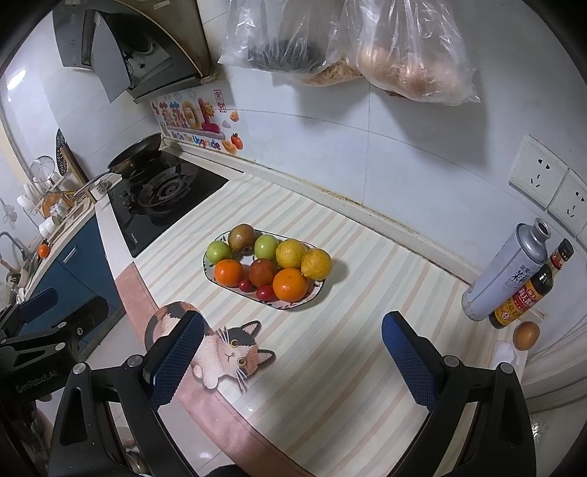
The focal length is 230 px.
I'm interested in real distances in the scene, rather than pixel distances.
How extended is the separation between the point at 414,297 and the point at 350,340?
15.9 cm

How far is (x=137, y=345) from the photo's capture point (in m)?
1.168

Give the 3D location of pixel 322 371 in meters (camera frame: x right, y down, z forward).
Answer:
(0.052, 0.208, 0.345)

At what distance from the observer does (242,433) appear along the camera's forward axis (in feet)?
0.931

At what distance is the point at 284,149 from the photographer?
55.1cm

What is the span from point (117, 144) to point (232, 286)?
1190 millimetres

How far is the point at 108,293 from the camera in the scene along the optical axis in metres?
1.143

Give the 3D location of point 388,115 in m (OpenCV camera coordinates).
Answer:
(0.163, -0.225, 0.308)

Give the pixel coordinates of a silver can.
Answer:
(506, 272)

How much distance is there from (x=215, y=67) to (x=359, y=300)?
2.295 feet

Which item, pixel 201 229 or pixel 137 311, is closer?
pixel 137 311

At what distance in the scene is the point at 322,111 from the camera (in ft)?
1.282

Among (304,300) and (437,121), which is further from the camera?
(304,300)

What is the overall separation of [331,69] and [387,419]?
1.869 ft

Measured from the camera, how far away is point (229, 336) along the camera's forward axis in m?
0.403

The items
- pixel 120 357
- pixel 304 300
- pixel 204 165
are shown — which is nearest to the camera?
pixel 304 300

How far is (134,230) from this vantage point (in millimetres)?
641

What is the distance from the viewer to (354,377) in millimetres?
329
